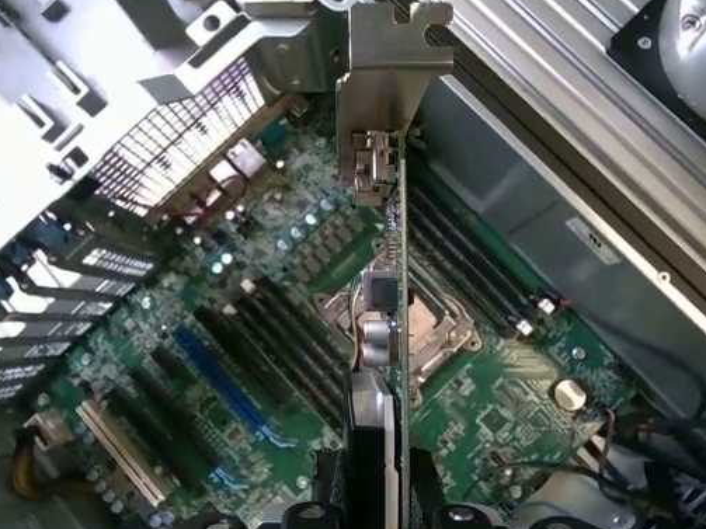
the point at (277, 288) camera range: 38.1 cm
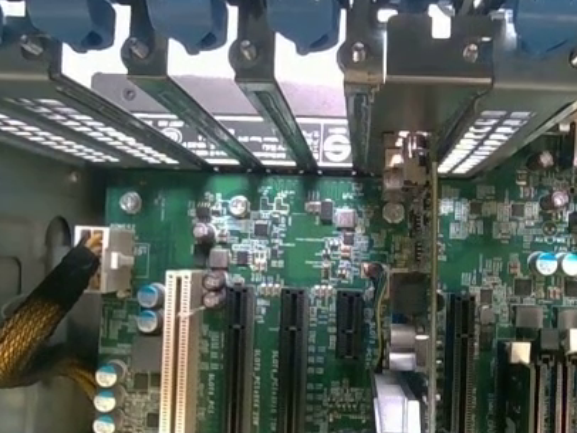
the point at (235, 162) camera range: 20.8 cm
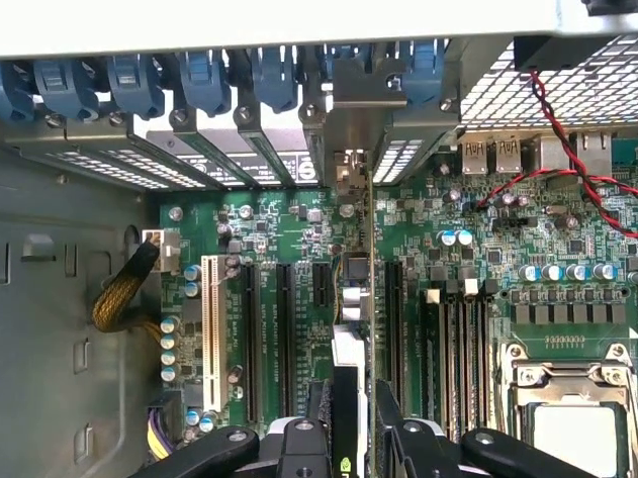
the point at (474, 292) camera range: 20.6 cm
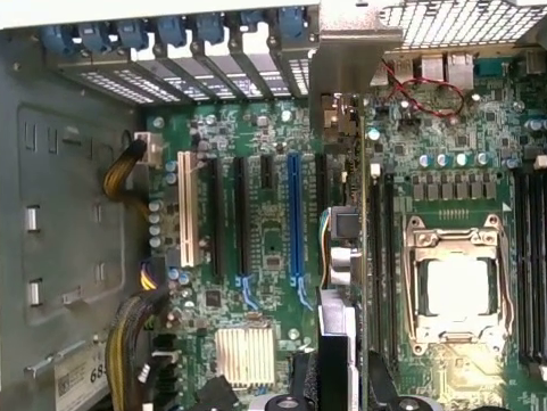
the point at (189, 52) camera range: 23.9 cm
